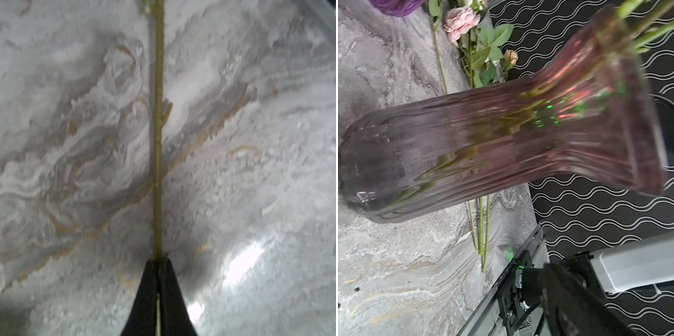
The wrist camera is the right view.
(1) How far off is point x=364, y=292 from whoever took this picture?
Solution: 0.19 meters
(2) camera to point x=467, y=186 distance pls
Solution: 0.16 meters
(3) I'd like the distance from the camera to point x=617, y=40.
Solution: 0.11 meters
(4) Does point x=546, y=9 appear closer to the camera than point x=401, y=184 in this picture? (Y/N)
Solution: N
